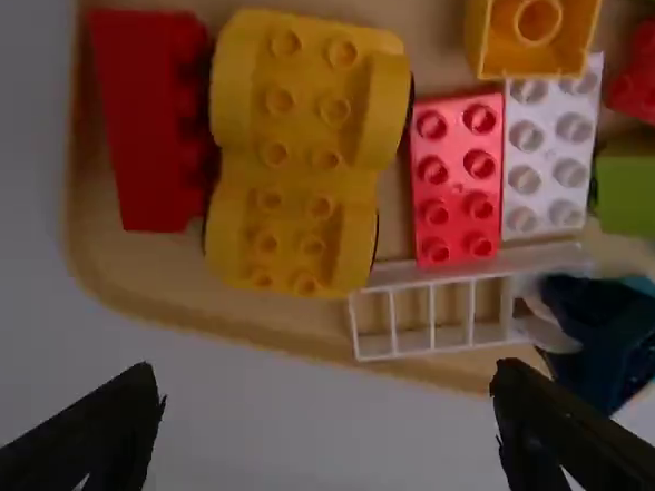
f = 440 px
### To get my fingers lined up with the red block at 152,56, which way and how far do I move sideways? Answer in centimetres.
left 5

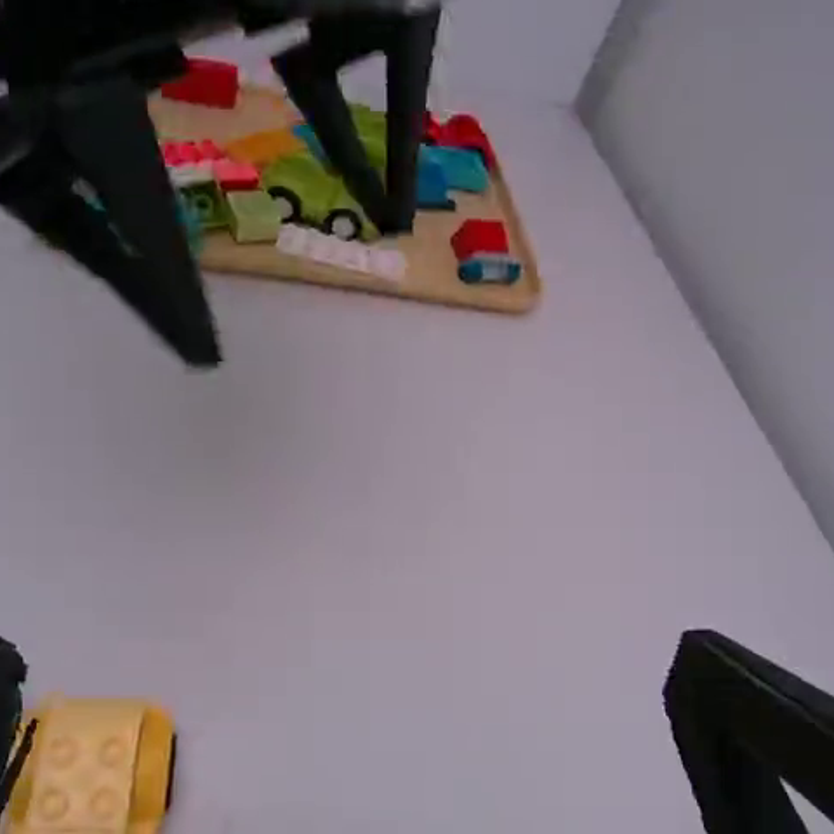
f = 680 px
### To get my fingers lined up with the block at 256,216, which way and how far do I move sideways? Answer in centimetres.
left 6

